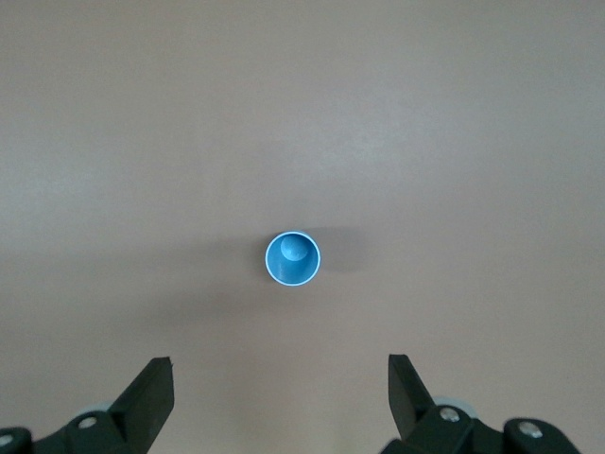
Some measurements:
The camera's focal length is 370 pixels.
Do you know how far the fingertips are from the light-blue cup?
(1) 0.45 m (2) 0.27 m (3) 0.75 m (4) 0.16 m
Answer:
1
